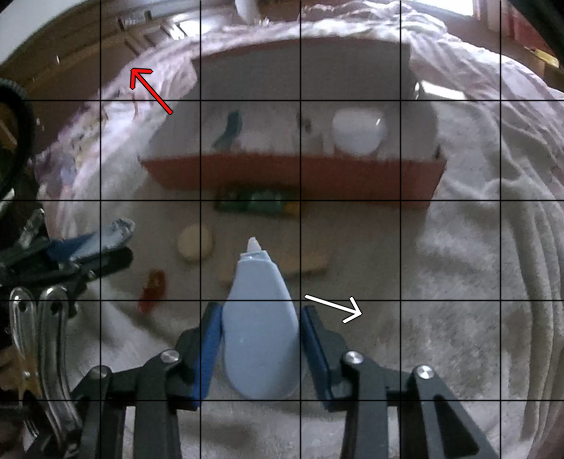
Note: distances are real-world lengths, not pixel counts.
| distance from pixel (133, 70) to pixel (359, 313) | 80.5 centimetres |
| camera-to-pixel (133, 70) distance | 51.0 centimetres |
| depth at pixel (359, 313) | 14.8 centimetres |
